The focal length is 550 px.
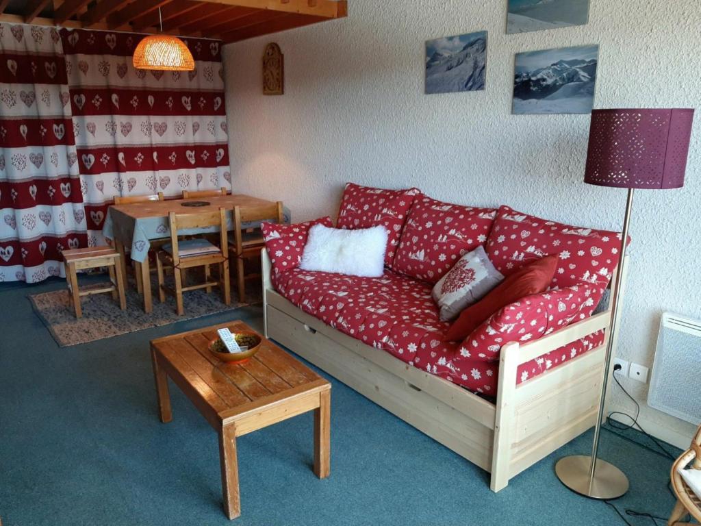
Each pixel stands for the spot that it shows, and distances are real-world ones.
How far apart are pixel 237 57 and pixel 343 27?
157 cm

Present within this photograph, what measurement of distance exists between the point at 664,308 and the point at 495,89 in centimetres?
133

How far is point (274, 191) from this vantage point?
185 inches

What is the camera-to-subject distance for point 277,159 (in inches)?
180

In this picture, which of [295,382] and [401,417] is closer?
[295,382]

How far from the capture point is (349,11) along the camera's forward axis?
3.59 m

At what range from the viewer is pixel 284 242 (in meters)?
3.32

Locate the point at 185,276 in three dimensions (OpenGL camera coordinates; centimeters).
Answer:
(-135, -11, -448)

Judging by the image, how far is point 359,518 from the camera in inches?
75.5

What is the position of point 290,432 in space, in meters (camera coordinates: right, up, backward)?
(-0.27, -0.76, -2.44)

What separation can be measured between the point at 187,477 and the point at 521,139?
217cm

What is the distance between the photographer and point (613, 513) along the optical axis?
1945 millimetres

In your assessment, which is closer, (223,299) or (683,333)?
(683,333)

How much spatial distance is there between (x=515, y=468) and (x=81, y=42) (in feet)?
14.5

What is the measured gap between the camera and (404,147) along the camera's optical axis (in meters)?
3.40

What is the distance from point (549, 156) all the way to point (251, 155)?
3.01 m

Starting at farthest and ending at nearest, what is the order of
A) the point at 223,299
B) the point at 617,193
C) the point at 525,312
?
the point at 223,299 → the point at 617,193 → the point at 525,312

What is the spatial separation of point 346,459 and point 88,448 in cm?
110

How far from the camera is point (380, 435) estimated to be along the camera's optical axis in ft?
7.91

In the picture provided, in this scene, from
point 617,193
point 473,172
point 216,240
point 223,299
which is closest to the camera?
point 617,193

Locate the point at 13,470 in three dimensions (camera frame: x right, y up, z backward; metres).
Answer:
(-1.35, -0.83, -2.18)

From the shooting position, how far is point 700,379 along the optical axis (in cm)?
214

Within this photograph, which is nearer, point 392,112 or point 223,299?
point 392,112
